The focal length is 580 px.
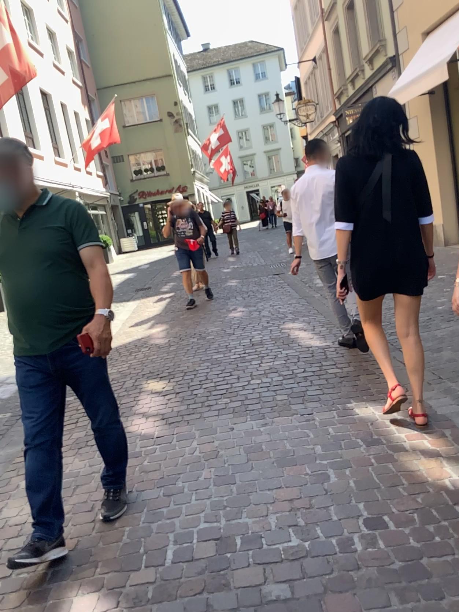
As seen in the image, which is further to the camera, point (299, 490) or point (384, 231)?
point (384, 231)

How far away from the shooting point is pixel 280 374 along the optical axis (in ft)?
14.5

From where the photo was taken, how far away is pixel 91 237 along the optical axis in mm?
2449

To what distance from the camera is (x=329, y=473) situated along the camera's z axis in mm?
2730

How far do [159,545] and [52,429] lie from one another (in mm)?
652

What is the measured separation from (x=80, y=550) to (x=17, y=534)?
1.49ft

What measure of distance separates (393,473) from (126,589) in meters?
1.28

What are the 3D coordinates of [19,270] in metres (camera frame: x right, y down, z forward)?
(-0.84, -0.14, 2.34)

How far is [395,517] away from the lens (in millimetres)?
2287

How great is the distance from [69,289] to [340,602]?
1548 millimetres

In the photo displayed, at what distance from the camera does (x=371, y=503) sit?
2.41 metres

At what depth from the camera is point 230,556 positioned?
86.1 inches

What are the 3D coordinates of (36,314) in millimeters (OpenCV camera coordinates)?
(-783, 34, 2352)

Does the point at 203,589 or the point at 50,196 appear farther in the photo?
the point at 50,196

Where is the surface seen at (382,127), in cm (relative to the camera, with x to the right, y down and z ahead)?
(76, -89, 294)

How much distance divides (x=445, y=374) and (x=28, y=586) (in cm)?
285

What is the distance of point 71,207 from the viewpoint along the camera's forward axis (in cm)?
244

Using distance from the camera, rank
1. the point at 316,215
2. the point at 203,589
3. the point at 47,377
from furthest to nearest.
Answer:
1. the point at 316,215
2. the point at 47,377
3. the point at 203,589

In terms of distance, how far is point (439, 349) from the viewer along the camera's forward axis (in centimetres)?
440

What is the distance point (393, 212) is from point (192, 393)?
2.04 m

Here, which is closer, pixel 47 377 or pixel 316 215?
pixel 47 377

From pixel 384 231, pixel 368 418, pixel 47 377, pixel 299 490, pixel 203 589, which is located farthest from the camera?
pixel 368 418

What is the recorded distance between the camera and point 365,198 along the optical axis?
2.98 meters
